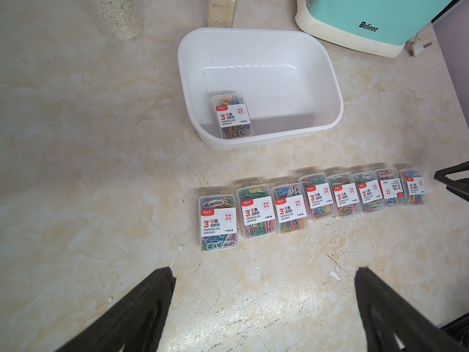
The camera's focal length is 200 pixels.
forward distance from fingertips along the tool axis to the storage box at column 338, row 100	27.0 centimeters
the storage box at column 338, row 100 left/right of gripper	right
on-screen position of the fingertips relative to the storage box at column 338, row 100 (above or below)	below
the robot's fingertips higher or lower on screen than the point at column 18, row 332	higher
